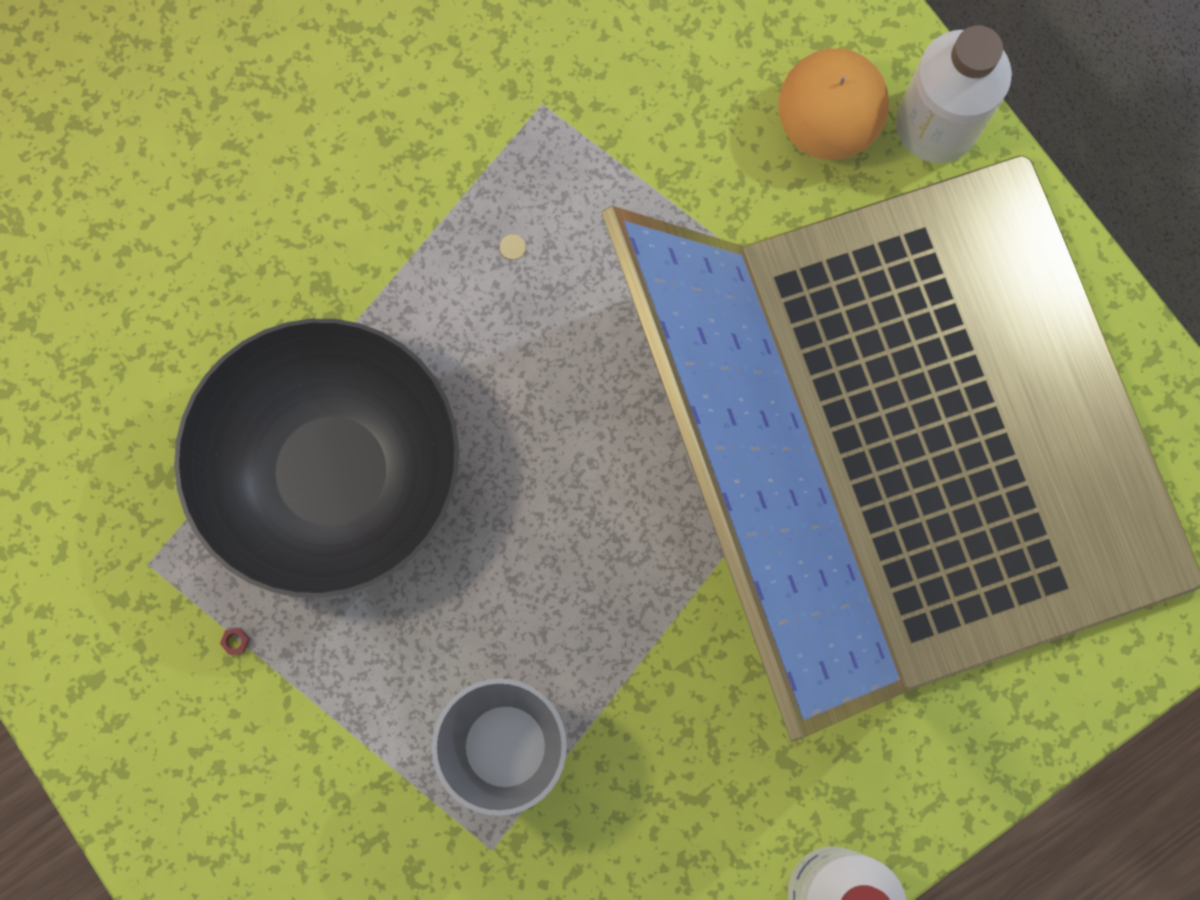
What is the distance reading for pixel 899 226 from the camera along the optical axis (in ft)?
3.588

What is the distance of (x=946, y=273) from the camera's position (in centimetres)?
108.8

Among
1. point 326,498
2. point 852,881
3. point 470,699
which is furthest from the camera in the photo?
point 326,498

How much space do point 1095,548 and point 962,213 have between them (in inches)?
9.65

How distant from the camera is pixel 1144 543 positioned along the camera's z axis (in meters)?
1.054

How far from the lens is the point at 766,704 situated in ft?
3.429

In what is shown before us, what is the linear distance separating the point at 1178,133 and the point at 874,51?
0.283 m

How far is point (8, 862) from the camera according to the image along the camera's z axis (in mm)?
1691

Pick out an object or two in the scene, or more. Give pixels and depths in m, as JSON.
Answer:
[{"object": "cup", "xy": [499, 747], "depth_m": 1.035}, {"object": "laptop", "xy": [905, 437], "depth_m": 1.065}]

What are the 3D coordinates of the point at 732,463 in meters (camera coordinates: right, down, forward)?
(0.077, 0.008, 0.924)

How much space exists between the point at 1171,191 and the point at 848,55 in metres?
0.390

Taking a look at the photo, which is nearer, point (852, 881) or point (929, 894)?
point (852, 881)

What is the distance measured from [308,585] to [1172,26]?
29.12 inches

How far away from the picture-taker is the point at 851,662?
96.5cm

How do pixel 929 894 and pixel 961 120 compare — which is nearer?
pixel 961 120

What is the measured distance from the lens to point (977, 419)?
106.8 cm

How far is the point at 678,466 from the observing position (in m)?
1.074

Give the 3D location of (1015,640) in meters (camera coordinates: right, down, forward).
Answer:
(0.272, 0.125, 1.042)
